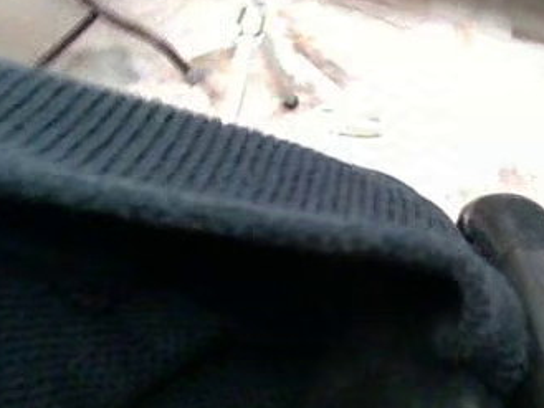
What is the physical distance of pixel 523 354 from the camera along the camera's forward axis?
54mm

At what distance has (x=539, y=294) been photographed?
0.194 feet

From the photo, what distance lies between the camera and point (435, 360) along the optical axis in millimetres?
57

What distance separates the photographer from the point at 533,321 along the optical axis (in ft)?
0.187

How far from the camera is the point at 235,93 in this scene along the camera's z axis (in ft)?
3.485
